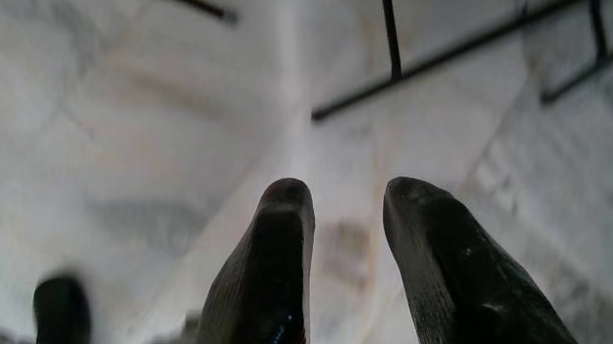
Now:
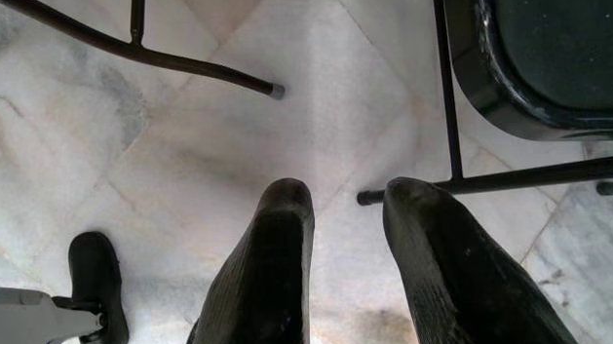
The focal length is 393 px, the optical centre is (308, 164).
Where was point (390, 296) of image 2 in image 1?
[348, 207]
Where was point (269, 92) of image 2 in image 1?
[221, 16]
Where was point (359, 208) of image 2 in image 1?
[313, 124]
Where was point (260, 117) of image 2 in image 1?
[214, 44]
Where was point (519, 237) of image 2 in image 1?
[468, 146]
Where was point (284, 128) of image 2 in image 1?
[238, 53]
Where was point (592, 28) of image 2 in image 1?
out of view
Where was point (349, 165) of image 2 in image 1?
[303, 86]
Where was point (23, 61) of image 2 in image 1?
out of view
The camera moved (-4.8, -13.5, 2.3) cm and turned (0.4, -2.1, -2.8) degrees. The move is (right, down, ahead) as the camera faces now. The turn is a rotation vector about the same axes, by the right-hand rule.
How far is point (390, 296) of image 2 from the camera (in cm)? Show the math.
Same point in image 1: (348, 207)
Lens distortion: small
Without the rotation = (348, 207) rotated by (-0.4, 2.1, 2.8) degrees = (360, 212)
Shift in y = 212 - 296 = -84 px
Pixels from centre = 212 - 164 = 48 px
Depth = (focal length · move down - pixels from centre · move ahead) / shift = (393 · (-13.5) - 48 · 2.3) / (-84) = (-5305.5 - 110.4) / (-84) = -5415.9 / (-84) = 64.5 cm
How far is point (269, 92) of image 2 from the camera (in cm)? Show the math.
Same point in image 1: (221, 16)
Lens distortion: small
Without the rotation = (221, 16) rotated by (-0.4, 2.1, 2.8) degrees = (243, 16)
Shift in y = 16 - 92 = -76 px
Pixels from centre = 16 - 164 = -148 px
Depth = (focal length · move down - pixels from centre · move ahead) / shift = (393 · (-13.5) - (-148) · 2.3) / (-76) = (-5305.5 - (-340.4)) / (-76) = -4965.1 / (-76) = 65.3 cm
